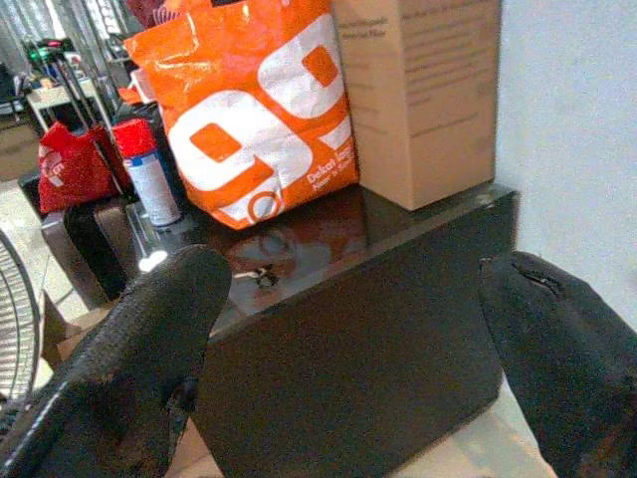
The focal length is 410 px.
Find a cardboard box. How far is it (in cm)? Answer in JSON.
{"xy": [422, 89], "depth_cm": 51.5}
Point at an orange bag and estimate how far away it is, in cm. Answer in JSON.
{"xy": [255, 119], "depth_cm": 55.9}
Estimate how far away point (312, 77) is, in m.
0.566
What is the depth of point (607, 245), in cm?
52.6
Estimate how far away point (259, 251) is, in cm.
57.3
